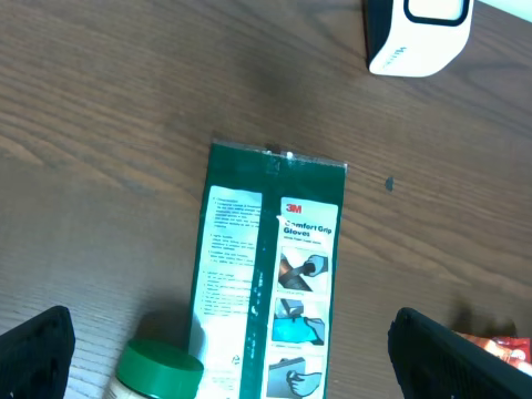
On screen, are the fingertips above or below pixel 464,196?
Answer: The fingertips appear below pixel 464,196 in the frame.
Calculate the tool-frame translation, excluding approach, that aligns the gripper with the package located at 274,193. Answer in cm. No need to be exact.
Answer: Move 4 cm right and 8 cm down.
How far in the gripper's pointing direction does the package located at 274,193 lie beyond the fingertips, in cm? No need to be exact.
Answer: About 25 cm.
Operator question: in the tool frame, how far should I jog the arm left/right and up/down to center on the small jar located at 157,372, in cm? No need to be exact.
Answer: You'd move 5 cm left and 15 cm down.
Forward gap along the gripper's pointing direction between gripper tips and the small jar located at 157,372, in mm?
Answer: Approx. 103 mm.
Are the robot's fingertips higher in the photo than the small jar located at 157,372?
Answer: Yes.
